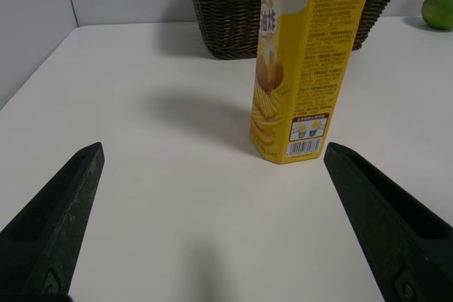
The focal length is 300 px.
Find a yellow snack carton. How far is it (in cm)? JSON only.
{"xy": [309, 13], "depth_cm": 19.4}
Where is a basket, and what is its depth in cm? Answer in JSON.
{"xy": [226, 4], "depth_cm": 38.8}
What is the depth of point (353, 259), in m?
0.208
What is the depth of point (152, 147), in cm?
30.9
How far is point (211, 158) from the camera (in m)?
0.292
